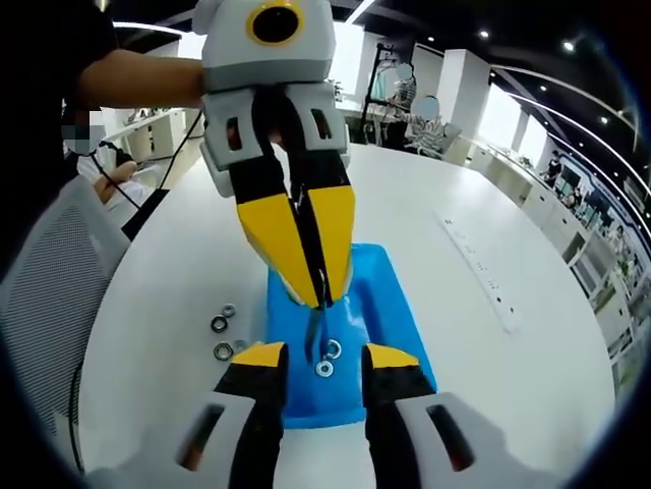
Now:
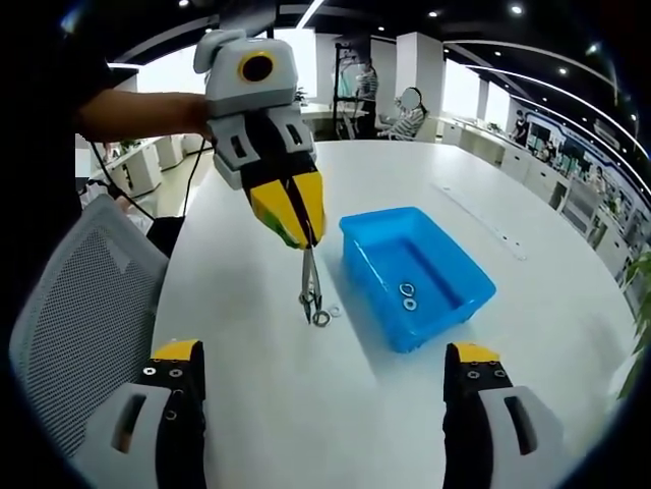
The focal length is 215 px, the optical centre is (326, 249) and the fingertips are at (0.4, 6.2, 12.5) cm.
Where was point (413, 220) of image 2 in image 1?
[375, 261]
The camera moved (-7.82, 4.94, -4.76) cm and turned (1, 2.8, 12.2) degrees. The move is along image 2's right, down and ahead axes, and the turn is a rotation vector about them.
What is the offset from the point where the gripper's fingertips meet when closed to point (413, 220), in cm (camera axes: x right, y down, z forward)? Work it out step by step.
In image 1: (375, 261)
Lens distortion: too large to triangulate
Depth by eye ~ 28.9 cm
Right of the camera ~ 12.5 cm
Down from the camera ~ -4.1 cm
Offset = (right, down, depth) - fingertips = (12.5, -4.1, 28.9) - (0.4, 6.2, 12.5) = (12.1, -10.3, 16.4) cm
Between the fingers? no
